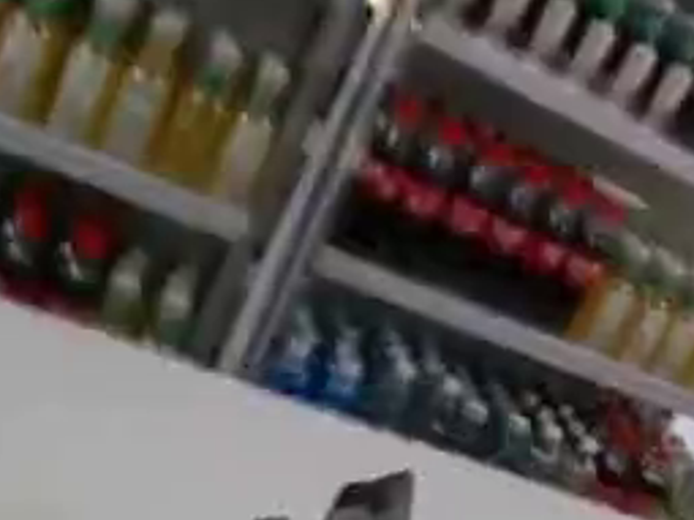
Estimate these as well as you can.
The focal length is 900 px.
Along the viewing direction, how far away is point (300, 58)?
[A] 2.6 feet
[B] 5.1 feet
[B] 5.1 feet
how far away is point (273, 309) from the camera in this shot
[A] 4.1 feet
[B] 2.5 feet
[A] 4.1 feet
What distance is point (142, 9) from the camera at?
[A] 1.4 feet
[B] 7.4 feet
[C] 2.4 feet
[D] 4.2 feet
[D] 4.2 feet
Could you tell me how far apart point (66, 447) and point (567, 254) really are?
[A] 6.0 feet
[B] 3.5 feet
[B] 3.5 feet
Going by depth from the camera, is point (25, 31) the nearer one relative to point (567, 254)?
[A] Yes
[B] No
[A] Yes
